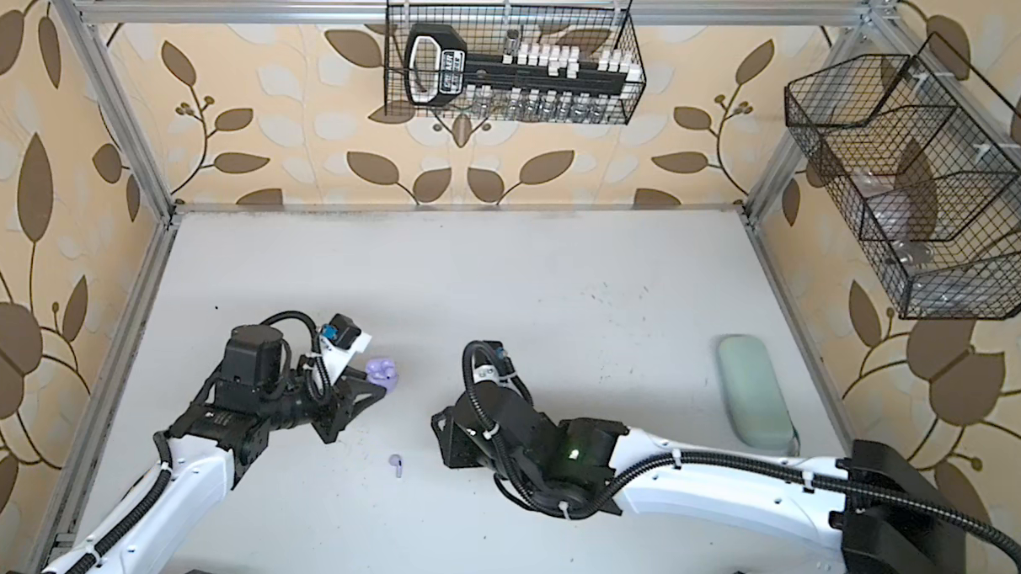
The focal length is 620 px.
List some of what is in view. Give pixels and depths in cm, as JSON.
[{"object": "purple round charging case", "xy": [382, 370], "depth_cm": 82.0}, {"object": "black socket holder rail", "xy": [555, 82], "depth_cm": 84.0}]
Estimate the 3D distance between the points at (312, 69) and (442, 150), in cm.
27.7
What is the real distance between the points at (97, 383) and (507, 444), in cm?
77.2
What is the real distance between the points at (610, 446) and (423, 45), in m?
0.539
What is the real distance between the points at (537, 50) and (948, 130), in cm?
51.6
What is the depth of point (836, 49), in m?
0.980
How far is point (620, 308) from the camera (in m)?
1.090
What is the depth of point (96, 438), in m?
0.959
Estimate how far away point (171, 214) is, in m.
1.262
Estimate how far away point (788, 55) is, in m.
1.002
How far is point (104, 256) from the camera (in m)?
1.063
